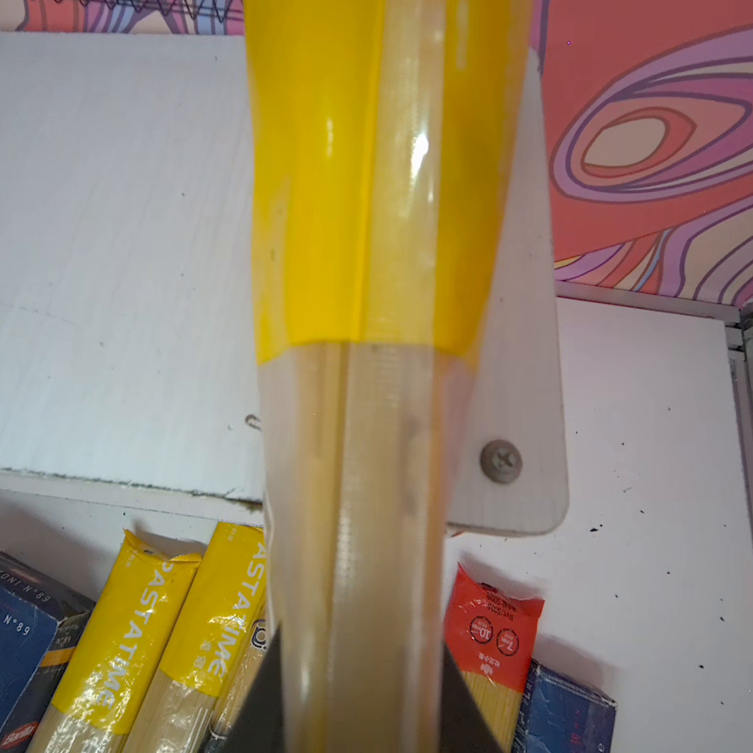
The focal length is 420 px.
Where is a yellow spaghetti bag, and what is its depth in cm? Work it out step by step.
Position in the image: (112, 667)
Edge pixels: (81, 639), (155, 672)
Span in the image = √((155 - 81)² + (672 - 639)²) = 81 px
Physical span ≈ 7.8 cm
Depth = focal length · physical span / span in the image = 420 · 7.8 / 81 = 40.4 cm
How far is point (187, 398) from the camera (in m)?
0.140
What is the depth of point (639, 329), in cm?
51.5
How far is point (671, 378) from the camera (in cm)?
49.3
